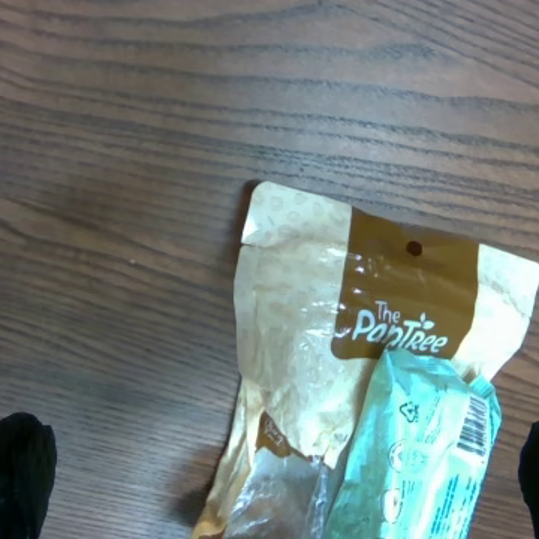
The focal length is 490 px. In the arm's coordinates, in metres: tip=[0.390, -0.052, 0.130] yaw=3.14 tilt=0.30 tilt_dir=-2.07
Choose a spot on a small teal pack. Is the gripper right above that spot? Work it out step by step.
Small teal pack: at (428, 424)
Going straight down, the gripper lands at: (242, 303)
Gap right in the image ≈ 0.074 m
Gap up in the image ≈ -0.049 m
Image right, in the arm's axes = (cos(yaw), sin(yaw)) = (cos(3.14), sin(3.14)) = (-1.000, 0.002)
Image up, in the arm's axes = (-sin(yaw), cos(yaw)) = (-0.002, -1.000)
Move = gap right × image right + gap up × image up = 0.074 × (-1.000, 0.002) + (-0.049) × (-0.002, -1.000) = (-0.074, 0.049) m
New position = tip + move = (0.390, -0.052) + (-0.074, 0.049) = (0.316, -0.003) m
Distance to move = √((-0.074)² + 0.049²) = 0.089 m
Lined up (within 0.02 m)? 0.089 ≥ 0.02, so no
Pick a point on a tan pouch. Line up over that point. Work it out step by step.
Tan pouch: at (360, 283)
Going straight down, the gripper lands at: (242, 303)
Gap right in the image ≈ 0.048 m
Gap up in the image ≈ 0.008 m
Image right, in the arm's axes = (cos(yaw), sin(yaw)) = (cos(3.14), sin(3.14)) = (-1.000, 0.002)
Image up, in the arm's axes = (-sin(yaw), cos(yaw)) = (-0.002, -1.000)
Move = gap right × image right + gap up × image up = 0.048 × (-1.000, 0.002) + 0.008 × (-0.002, -1.000) = (-0.048, -0.008) m
New position = tip + move = (0.390, -0.052) + (-0.048, -0.008) = (0.342, -0.060) m
Distance to move = √((-0.048)² + (-0.008)²) = 0.049 m
Already lined up (within 0.02 m)? 0.049 ≥ 0.02, so no
